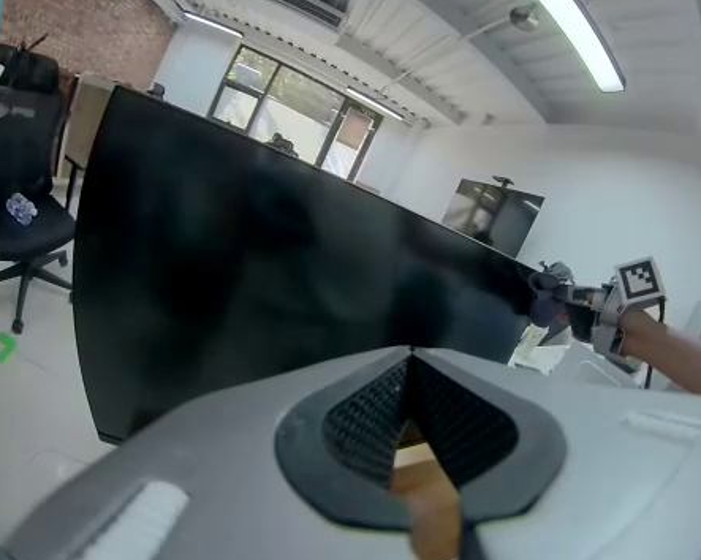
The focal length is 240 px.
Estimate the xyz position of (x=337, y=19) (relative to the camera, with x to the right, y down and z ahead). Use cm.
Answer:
(-30.6, -270.8, 167.1)

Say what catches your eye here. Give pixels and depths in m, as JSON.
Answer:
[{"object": "monitor", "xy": [242, 276], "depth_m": 0.186}]

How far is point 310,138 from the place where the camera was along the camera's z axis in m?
4.57

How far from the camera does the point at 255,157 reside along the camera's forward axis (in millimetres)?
155

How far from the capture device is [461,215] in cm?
232.3

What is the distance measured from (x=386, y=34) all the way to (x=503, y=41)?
147.8 cm

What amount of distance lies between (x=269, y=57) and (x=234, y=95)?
105.4 cm

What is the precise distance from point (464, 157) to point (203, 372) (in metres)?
3.79

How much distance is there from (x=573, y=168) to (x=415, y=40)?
229.3cm

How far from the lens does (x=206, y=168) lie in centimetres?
15.0

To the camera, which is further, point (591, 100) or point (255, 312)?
point (591, 100)

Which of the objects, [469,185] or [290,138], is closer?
[469,185]

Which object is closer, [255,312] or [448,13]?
[255,312]

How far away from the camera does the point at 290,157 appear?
0.16m

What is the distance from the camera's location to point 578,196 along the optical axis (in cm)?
146.7

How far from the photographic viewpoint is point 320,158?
478.9 cm

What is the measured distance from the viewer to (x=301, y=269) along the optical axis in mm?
198

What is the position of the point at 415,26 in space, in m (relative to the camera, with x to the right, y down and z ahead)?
(0.533, -2.598, 1.554)
